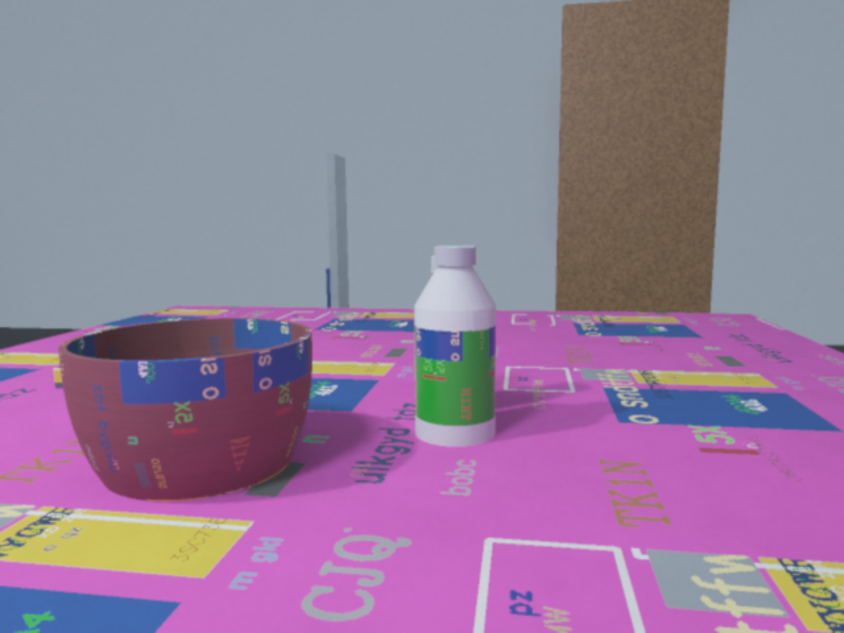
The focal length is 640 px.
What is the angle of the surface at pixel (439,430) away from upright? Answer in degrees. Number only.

0

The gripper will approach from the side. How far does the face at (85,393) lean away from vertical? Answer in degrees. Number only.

2

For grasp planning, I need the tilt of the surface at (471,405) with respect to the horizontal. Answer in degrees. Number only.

90

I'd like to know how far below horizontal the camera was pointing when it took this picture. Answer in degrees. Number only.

9

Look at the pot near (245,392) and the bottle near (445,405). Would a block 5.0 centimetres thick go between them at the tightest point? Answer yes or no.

Yes

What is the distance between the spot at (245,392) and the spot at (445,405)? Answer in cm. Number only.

14.7

